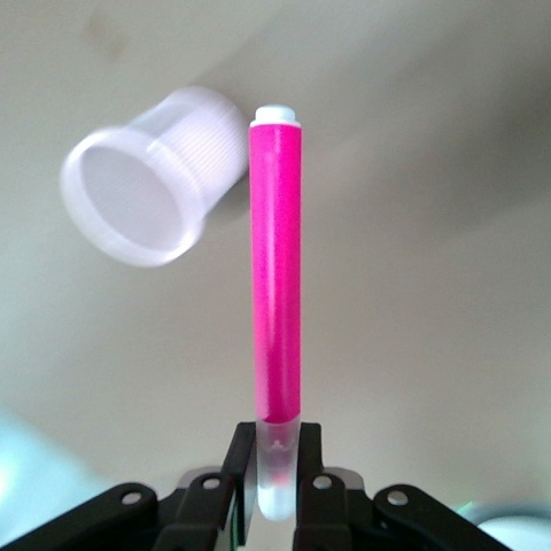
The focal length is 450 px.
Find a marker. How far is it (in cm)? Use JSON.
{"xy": [274, 132], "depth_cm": 12.3}
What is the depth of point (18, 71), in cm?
34.3
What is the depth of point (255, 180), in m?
0.13
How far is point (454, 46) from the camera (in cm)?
26.0
